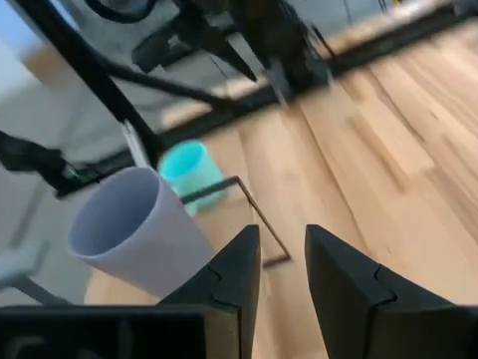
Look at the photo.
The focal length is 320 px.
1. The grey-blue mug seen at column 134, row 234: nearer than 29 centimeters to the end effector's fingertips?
yep
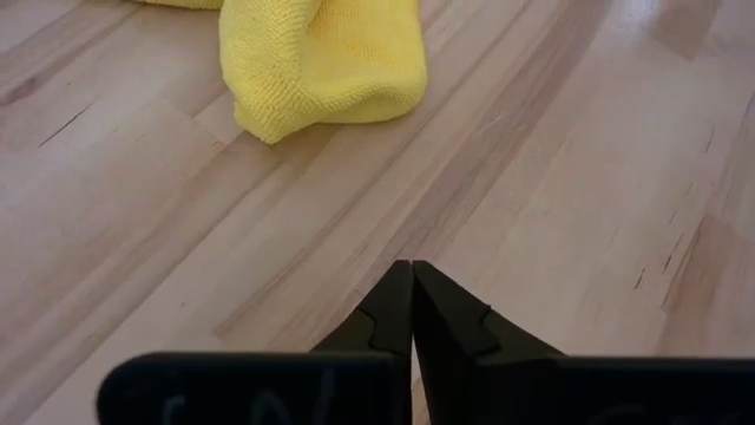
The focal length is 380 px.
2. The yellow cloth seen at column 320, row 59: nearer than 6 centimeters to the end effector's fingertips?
nope
